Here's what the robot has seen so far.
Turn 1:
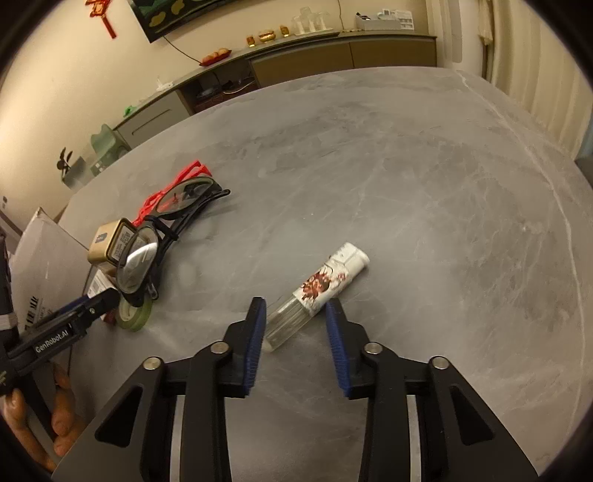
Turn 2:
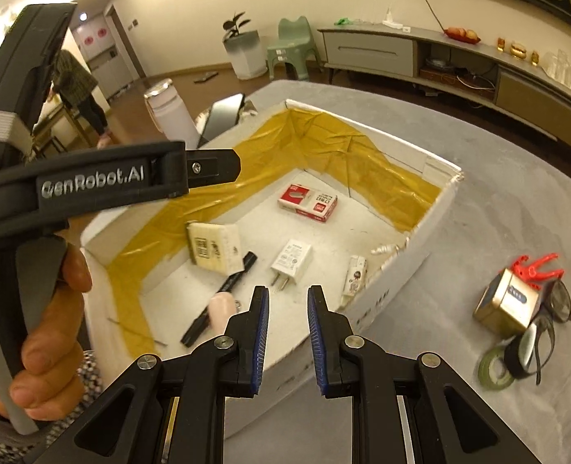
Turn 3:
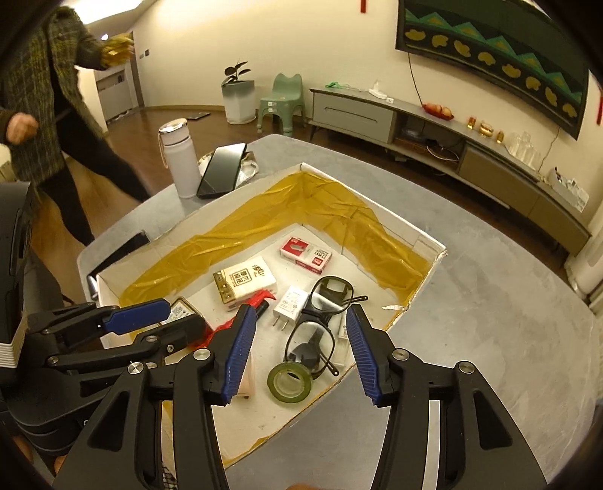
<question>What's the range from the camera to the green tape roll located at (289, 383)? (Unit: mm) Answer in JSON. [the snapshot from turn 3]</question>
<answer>{"result_mm": 213}</answer>
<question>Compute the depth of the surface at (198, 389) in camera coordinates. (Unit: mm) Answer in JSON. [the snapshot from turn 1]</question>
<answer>{"result_mm": 53}</answer>
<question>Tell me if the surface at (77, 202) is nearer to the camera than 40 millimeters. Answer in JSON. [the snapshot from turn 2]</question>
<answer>{"result": false}</answer>
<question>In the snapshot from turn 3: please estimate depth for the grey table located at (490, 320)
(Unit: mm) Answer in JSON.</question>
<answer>{"result_mm": 261}</answer>
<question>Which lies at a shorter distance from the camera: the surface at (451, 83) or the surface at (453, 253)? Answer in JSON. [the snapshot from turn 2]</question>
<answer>{"result": "surface at (453, 253)"}</answer>
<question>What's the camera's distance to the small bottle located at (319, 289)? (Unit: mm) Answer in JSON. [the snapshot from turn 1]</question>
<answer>{"result_mm": 125}</answer>
